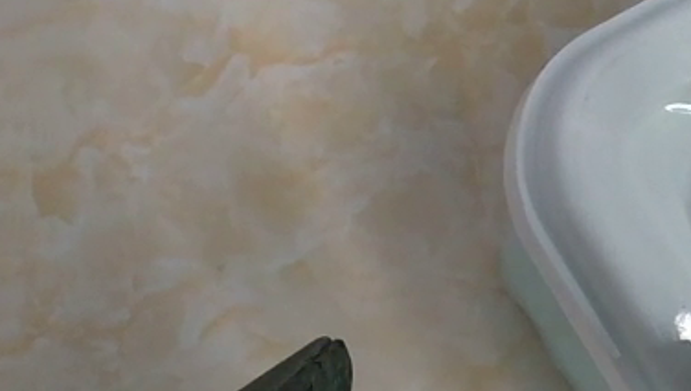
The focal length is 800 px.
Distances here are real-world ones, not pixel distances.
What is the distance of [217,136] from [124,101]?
0.034 m

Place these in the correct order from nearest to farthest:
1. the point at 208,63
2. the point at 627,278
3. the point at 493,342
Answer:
the point at 627,278
the point at 493,342
the point at 208,63

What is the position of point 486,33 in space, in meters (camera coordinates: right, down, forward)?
(0.056, -0.064, 0.317)

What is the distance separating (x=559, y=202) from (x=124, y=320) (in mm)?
192

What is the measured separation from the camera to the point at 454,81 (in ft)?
1.025

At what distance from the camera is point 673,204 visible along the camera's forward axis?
0.460ft

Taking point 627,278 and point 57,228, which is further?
point 57,228

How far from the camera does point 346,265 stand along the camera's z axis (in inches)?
11.67

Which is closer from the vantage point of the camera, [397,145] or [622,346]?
[622,346]

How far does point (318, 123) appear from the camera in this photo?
0.308 meters

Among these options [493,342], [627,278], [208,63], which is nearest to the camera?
[627,278]

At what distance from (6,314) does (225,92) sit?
105mm

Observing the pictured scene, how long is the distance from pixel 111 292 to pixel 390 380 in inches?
3.94

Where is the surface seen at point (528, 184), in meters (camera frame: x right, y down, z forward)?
(0.034, -0.002, 0.147)

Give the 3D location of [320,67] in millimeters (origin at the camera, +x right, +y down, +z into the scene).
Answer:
(-7, -48, 313)

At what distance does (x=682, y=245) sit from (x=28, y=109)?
9.49 inches

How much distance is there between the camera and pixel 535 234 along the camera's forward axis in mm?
146

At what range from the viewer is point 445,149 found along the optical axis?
307 millimetres

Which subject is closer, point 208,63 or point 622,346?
point 622,346

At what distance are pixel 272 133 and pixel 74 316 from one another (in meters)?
0.092

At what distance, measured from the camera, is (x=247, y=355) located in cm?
28.9

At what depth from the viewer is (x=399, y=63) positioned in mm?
314

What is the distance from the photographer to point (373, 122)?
1.012 ft
